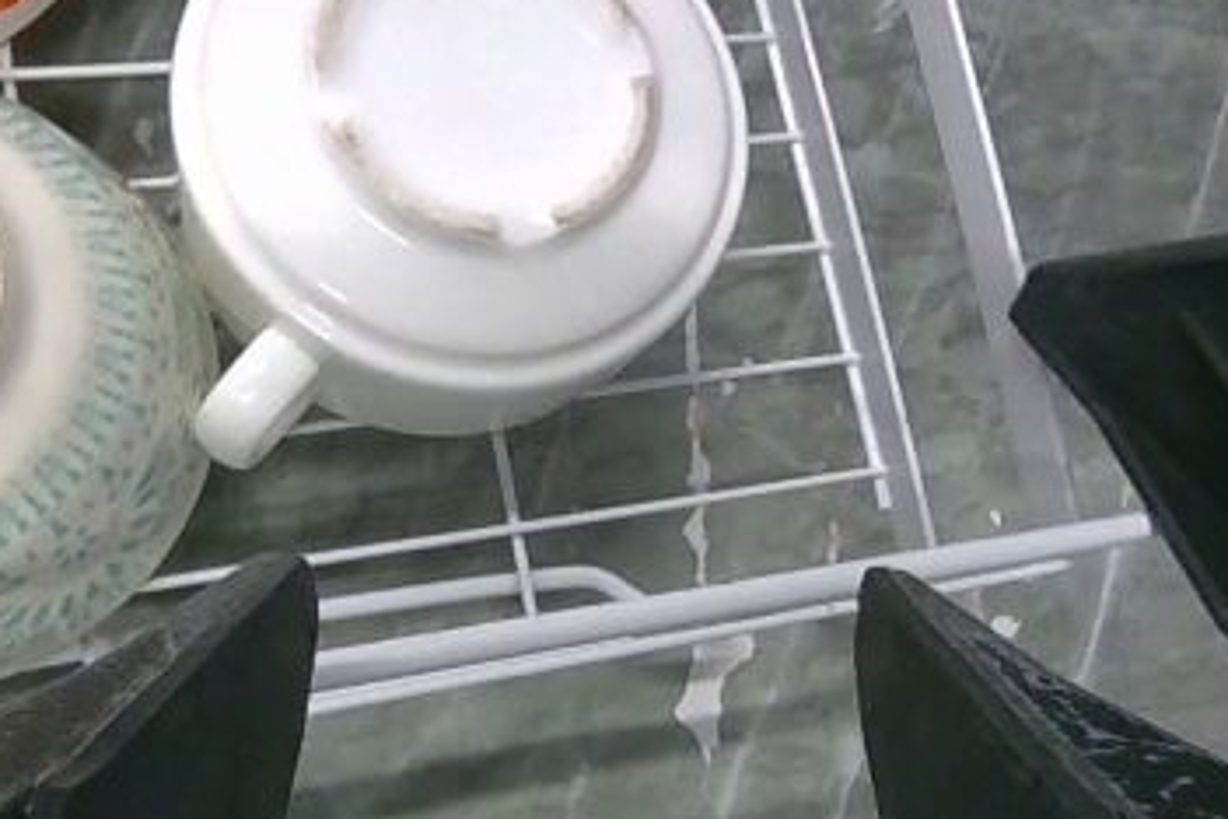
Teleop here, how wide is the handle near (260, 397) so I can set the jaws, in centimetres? 1.4 centimetres.
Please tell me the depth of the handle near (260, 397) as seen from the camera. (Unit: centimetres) 23.6 centimetres.
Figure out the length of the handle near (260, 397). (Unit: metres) 0.024 metres.
